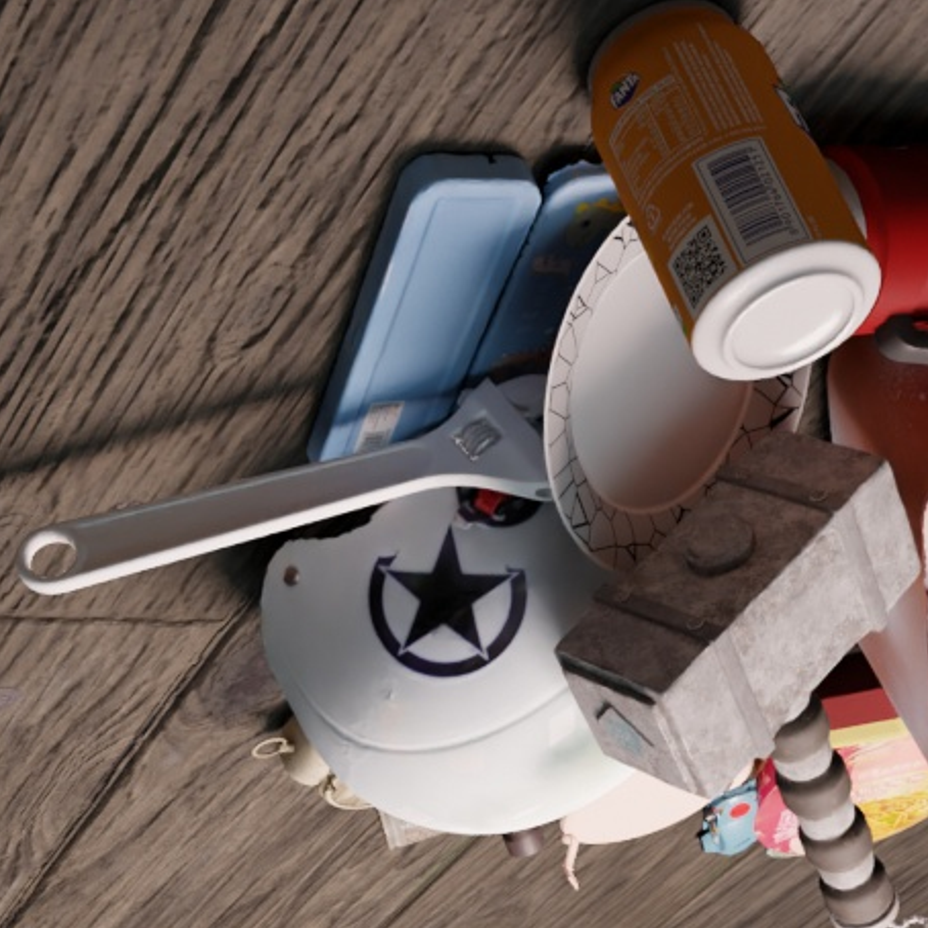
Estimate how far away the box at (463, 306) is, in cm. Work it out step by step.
Edges: (307, 456), (604, 169)
True size across the line of sight ≈ 19.1 cm
Size in the image = √((604 - 307)² + (456 - 169)²) = 413 px
Focal length ≈ 1880 px
Distance from the camera = focal length × true size / size in the image = 1880 × 19.1 / 413 = 86.9 cm
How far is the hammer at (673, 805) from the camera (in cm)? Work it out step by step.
Edges: (511, 850), (869, 668)
True size across the line of sight ≈ 26.8 cm
Size in the image = √((869 - 511)² + (850 - 668)²) = 402 px
Distance from the camera = focal length × true size / size in the image = 1880 × 26.8 / 402 = 125.3 cm
